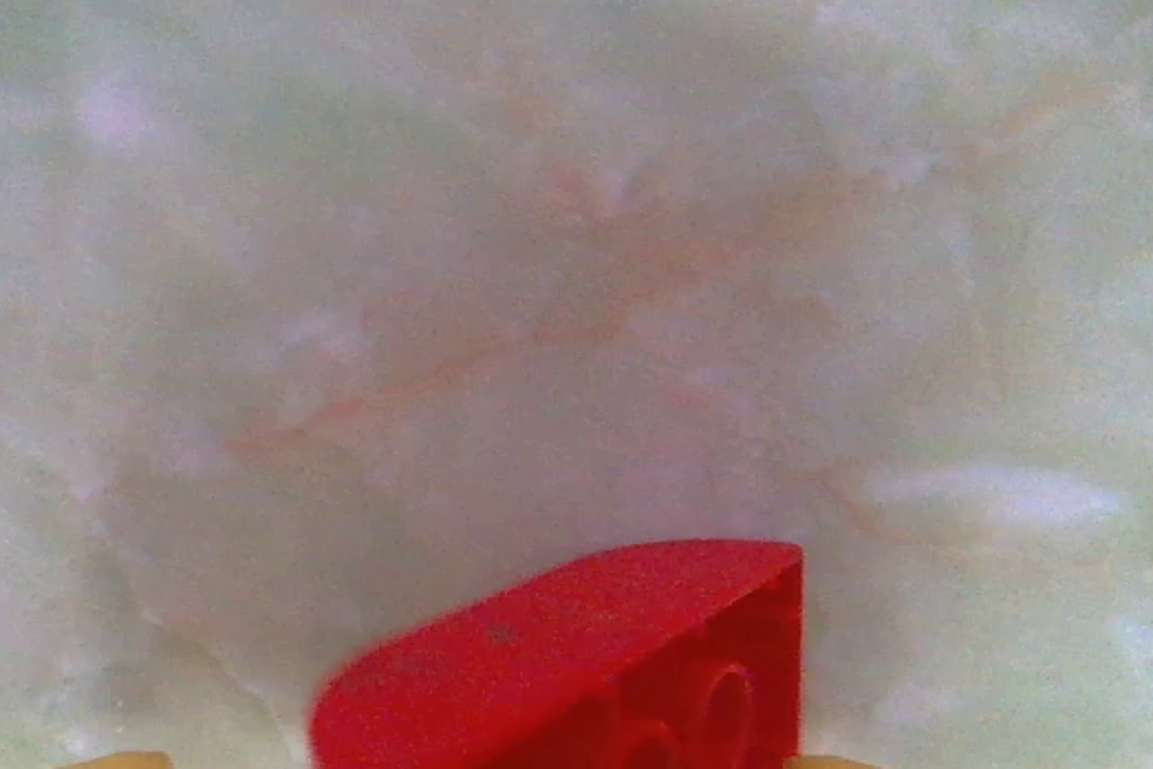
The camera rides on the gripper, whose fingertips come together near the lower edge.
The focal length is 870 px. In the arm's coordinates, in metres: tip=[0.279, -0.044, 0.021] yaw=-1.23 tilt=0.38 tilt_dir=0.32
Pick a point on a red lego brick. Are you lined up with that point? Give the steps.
Red lego brick: at (543, 739)
Where the gripper would land: (472, 743)
Offset right in the picture: about 0.005 m
Offset up in the picture: about 0.012 m
Picture right, in the arm's axes = (cos(yaw), sin(yaw)) = (cos(-1.23), sin(-1.23)) = (0.334, -0.942)
Picture up, in the arm's axes = (-sin(yaw), cos(yaw)) = (0.942, 0.334)
Move = offset right * picture right + offset up * picture up = 0.005 * (0.334, -0.942) + 0.012 * (0.942, 0.334) = (0.013, -0.001) m
Target = tip + move = (0.279, -0.044) + (0.013, -0.001) = (0.292, -0.045) m
Length of the move = sqrt(0.013^2 + (-0.001)^2) = 0.013 m
Lined up (within 0.02 m)? 0.013 < 0.02, so yes
